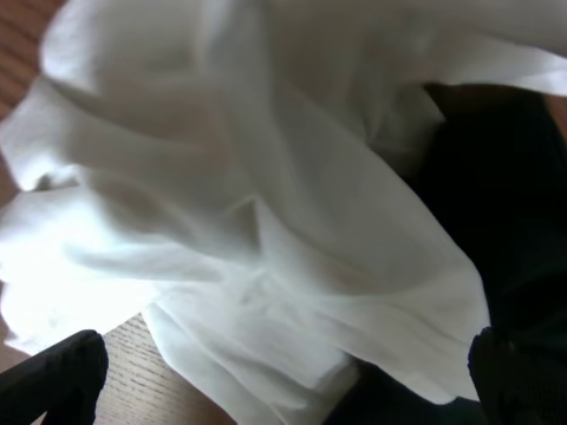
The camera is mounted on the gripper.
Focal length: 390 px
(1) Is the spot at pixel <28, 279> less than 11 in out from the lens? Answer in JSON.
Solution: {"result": true}
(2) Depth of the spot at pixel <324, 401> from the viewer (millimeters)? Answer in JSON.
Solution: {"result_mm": 230}
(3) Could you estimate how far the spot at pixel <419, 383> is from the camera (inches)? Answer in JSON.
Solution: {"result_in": 5.9}
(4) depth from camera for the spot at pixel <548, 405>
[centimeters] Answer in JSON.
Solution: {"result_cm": 6.8}
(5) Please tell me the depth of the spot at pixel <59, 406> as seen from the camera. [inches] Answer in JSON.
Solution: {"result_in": 3.2}
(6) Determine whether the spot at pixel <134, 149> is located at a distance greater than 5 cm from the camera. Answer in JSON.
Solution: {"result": true}
